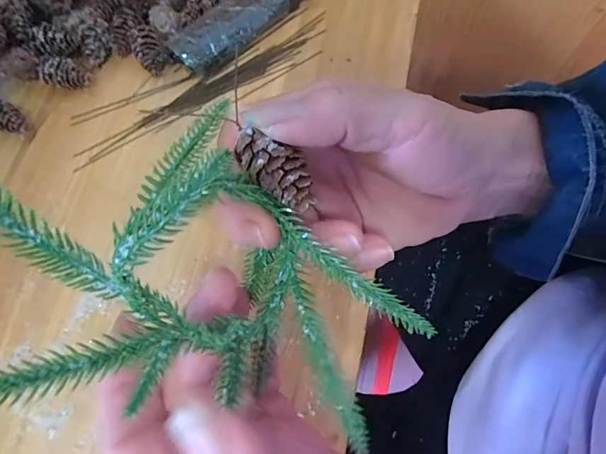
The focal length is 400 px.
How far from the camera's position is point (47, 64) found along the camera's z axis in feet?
0.971

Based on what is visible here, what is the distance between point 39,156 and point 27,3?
0.111 m

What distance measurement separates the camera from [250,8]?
1.019 ft

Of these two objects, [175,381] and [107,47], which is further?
[107,47]

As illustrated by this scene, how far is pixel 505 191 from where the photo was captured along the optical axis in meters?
0.198

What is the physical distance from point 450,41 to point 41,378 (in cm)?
51.0

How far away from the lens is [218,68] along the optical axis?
31.0 centimetres

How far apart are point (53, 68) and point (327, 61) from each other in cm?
20.5

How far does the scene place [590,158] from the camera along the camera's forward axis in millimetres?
179

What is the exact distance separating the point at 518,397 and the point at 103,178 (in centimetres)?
33.2

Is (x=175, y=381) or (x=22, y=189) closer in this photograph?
(x=175, y=381)

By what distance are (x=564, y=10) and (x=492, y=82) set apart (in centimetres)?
10.5

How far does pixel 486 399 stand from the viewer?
0.987 ft

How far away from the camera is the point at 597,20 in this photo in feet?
1.323

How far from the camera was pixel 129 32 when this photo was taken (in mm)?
305

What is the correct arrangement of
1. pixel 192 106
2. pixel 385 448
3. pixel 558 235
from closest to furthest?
1. pixel 558 235
2. pixel 192 106
3. pixel 385 448

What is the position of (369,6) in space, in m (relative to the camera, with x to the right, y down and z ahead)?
(0.055, -0.183, 0.333)

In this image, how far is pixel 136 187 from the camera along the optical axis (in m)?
0.283

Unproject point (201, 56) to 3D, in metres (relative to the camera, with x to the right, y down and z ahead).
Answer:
(-0.076, -0.127, 0.299)

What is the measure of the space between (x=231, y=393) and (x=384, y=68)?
274 millimetres

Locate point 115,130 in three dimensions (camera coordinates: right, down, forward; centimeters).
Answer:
(-13.9, -7.2, 29.8)

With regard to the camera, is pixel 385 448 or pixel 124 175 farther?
pixel 385 448

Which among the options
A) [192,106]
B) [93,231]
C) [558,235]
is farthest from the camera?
[192,106]
